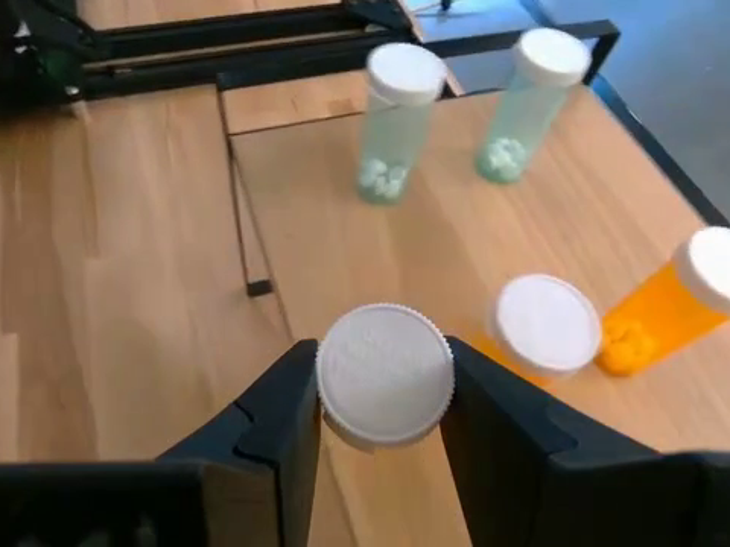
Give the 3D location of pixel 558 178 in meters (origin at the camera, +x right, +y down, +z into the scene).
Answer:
(0.092, -0.045, 0.241)

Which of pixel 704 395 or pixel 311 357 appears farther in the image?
pixel 704 395

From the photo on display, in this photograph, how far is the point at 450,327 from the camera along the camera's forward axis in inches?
7.52

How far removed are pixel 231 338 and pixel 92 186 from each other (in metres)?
0.18

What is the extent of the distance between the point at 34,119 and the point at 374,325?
1.483ft

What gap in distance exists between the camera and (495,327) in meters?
0.12

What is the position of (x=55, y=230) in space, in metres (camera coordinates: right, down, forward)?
(-0.235, -0.033, 0.356)

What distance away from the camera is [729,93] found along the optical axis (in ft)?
6.77

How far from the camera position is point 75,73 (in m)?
0.41

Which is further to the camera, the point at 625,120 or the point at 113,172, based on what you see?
the point at 625,120

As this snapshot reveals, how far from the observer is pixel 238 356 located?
0.33 meters

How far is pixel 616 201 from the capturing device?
239 millimetres

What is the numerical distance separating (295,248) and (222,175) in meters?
0.24

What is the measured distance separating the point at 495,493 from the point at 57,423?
30.3 cm

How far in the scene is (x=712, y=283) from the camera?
0.454 ft

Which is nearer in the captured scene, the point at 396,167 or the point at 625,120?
the point at 396,167

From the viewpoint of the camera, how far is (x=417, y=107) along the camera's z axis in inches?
6.82
